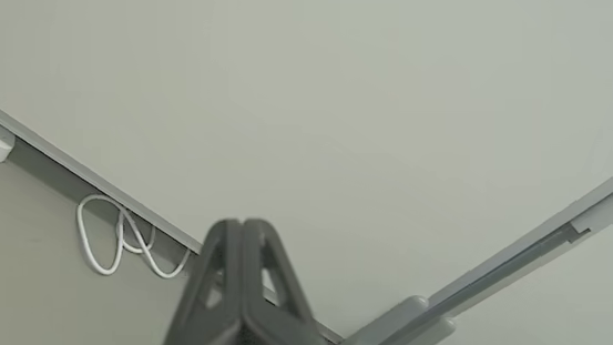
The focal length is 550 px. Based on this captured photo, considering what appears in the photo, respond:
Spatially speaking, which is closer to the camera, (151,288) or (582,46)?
(582,46)

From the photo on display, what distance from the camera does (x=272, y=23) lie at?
68.2 centimetres

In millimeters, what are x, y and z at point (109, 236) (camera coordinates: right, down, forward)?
(-309, 101, 826)

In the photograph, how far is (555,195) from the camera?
0.84 metres

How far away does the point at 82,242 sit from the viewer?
78.1 cm

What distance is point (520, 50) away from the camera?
0.72 meters

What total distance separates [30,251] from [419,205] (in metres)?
0.56

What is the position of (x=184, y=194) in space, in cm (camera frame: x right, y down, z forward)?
(-18.4, 3.3, 80.8)

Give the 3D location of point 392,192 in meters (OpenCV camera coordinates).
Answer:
(0.128, 0.030, 0.824)

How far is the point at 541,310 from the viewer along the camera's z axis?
3.172ft

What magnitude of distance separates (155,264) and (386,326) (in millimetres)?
422

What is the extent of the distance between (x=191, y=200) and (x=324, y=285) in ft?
0.90

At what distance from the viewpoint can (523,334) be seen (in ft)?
3.27

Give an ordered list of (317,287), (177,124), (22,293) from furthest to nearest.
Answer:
(317,287) → (177,124) → (22,293)

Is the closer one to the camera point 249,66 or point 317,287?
point 249,66

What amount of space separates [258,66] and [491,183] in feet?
1.27

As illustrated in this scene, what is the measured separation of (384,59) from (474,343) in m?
0.58

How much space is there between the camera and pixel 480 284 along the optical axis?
0.93 m

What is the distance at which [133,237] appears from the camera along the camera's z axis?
0.87m

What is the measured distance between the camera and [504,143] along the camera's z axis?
790 mm

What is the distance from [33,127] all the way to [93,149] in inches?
3.44

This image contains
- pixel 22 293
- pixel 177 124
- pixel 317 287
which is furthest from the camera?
pixel 317 287
